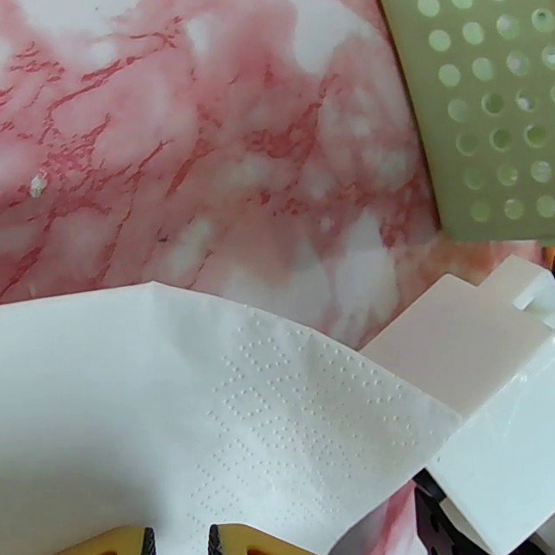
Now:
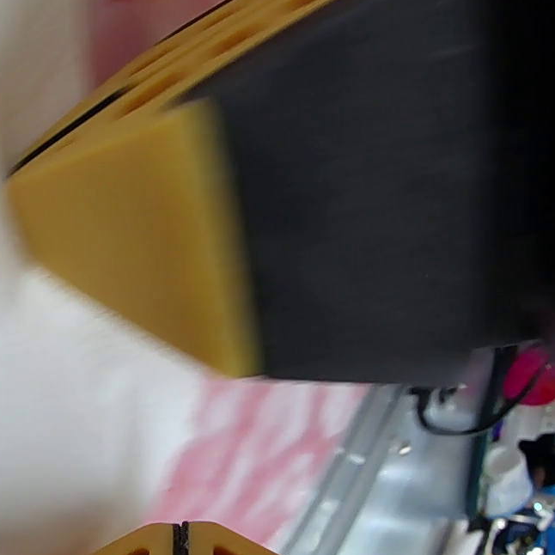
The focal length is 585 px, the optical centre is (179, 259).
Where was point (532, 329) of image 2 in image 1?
moved
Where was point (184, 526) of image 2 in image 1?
on the gripper
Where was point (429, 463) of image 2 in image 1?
out of view
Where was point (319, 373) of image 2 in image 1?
moved
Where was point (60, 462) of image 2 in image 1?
out of view
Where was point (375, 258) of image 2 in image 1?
out of view
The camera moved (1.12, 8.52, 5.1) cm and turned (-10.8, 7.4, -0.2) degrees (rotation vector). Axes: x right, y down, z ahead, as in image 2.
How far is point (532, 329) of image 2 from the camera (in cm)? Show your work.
In image 1: it moved, so can't triangulate
Depth ≈ 7.5 cm
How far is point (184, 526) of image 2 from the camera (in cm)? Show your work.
In image 1: it moves with the camera, so can't triangulate
Depth ≈ 8.6 cm
